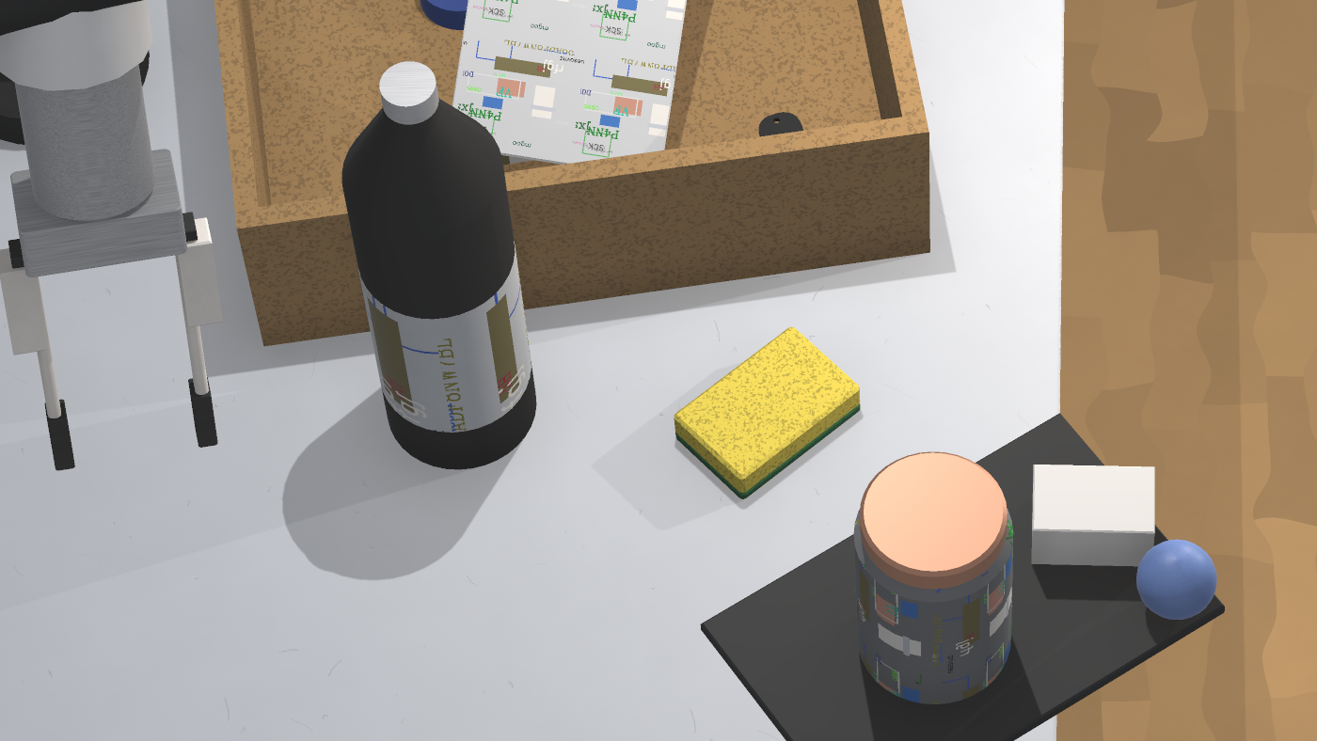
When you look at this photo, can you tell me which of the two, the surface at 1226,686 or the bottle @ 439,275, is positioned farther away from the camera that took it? The surface at 1226,686
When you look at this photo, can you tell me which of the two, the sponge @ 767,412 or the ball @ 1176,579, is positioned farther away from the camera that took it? The sponge
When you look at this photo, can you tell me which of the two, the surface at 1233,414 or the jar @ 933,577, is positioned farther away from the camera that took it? The surface at 1233,414
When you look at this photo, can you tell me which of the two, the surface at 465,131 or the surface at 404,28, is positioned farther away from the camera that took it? The surface at 404,28
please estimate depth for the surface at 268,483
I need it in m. Approximately 2.59 m
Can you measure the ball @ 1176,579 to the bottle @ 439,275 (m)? Approximately 0.47 m
